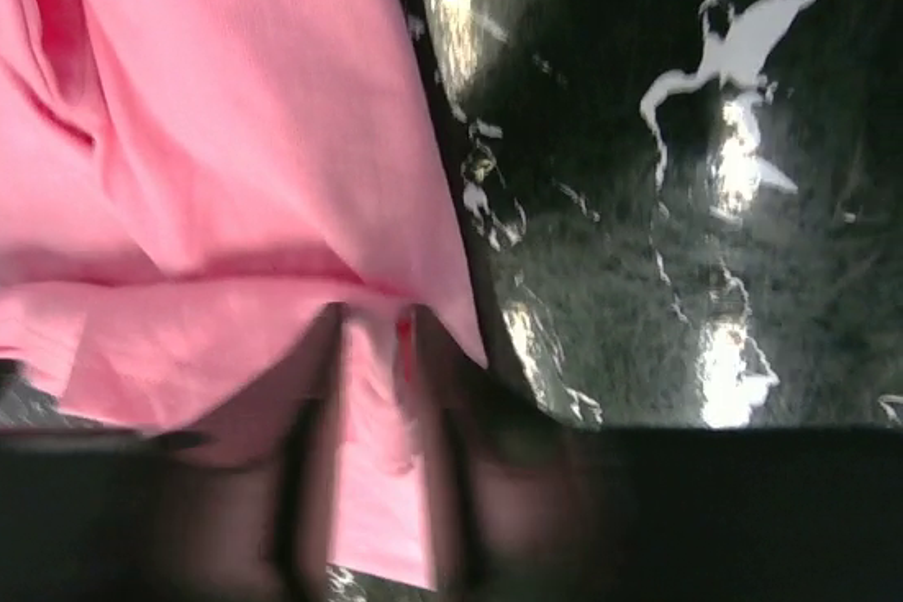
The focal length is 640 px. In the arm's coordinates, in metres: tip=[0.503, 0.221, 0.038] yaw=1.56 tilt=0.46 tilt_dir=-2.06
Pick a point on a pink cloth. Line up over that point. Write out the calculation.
Pink cloth: pixel (136, 68)
Spot straight below the gripper: (378, 313)
Error right in the picture ≈ -0.066 m
Error up in the picture ≈ 0.045 m
Picture right, in the arm's axes = (cos(yaw), sin(yaw)) = (cos(1.56), sin(1.56)) = (0.011, 1.000)
Picture up, in the arm's axes = (-sin(yaw), cos(yaw)) = (-1.000, 0.011)
Move = error right × picture right + error up × picture up = -0.066 × (0.011, 1.000) + 0.045 × (-1.000, 0.011) = (-0.046, -0.066) m
Target = tip + move = (0.503, 0.221) + (-0.046, -0.066) = (0.457, 0.155) m
Distance to move = √((-0.046)² + (-0.066)²) = 0.080 m
Lined up before the move (within 0.02 m)? 0.080 ≥ 0.02, so no
